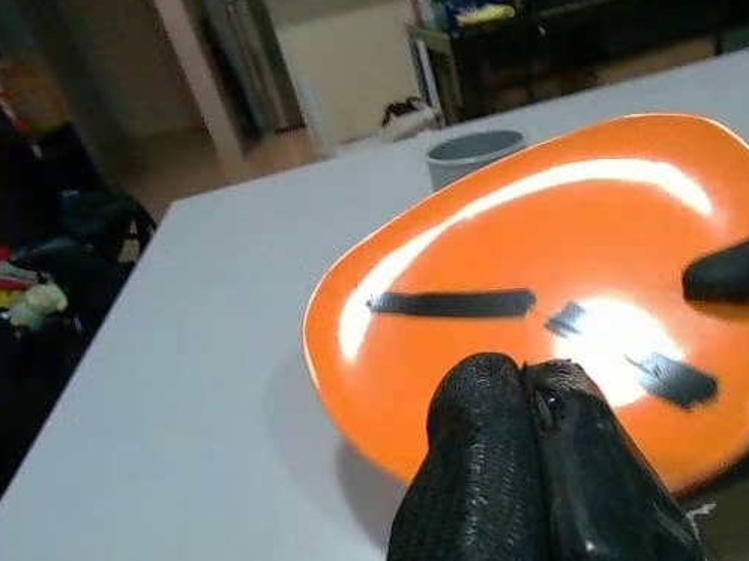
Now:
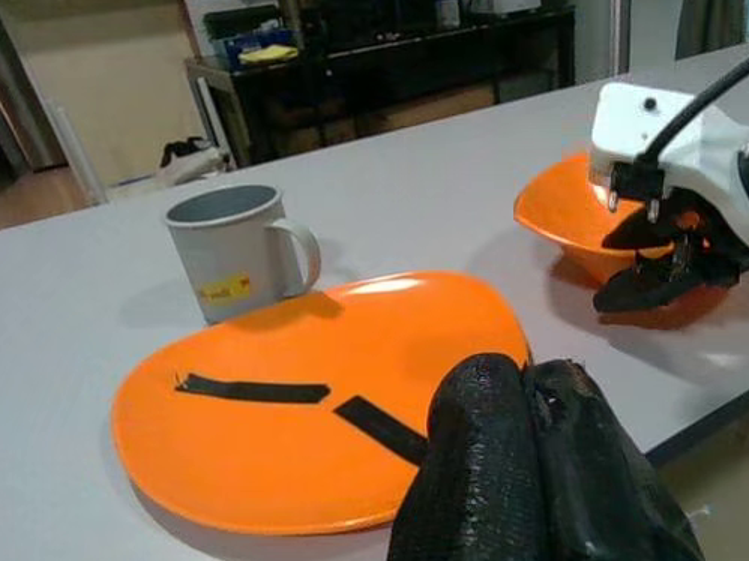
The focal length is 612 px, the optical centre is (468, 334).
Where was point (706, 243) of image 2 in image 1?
out of view
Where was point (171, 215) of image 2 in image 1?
[432, 154]
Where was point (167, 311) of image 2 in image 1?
hidden
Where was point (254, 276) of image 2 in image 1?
hidden
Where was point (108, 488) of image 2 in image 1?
hidden
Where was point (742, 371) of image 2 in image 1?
out of view
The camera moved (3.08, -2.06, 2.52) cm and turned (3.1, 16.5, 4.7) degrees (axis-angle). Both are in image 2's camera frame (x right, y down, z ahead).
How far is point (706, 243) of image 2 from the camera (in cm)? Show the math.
In image 1: out of view, so can't triangulate
Depth by eye ≈ 31.0 cm
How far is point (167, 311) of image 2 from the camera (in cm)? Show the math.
In image 1: hidden, so can't triangulate
Depth by eye ≈ 45.4 cm
